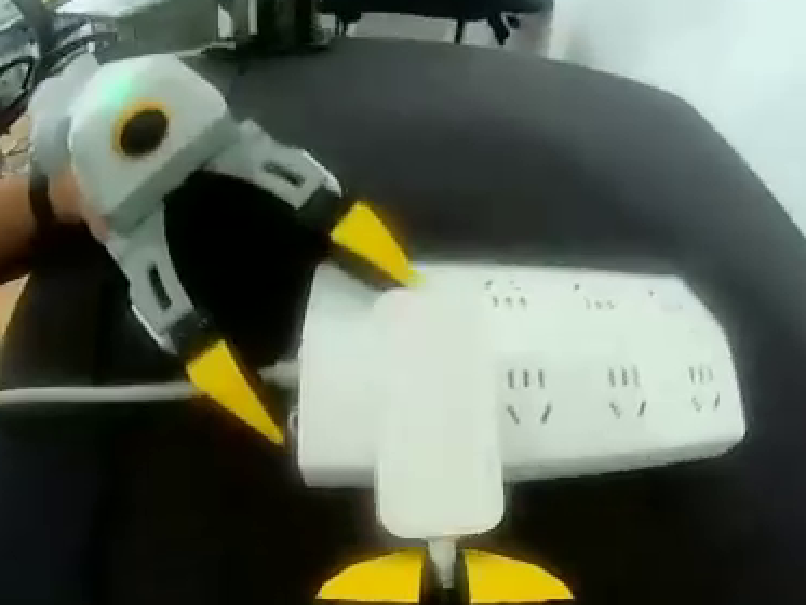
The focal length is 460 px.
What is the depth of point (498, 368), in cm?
17.6
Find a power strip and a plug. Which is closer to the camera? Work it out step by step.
Power strip: at (627, 394), depth ≈ 18.0 cm
Plug: at (439, 409), depth ≈ 12.1 cm
Compare the depths: 12.1 < 18.0
Closer to the camera: plug
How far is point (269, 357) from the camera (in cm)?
20.4
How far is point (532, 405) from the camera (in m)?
0.172
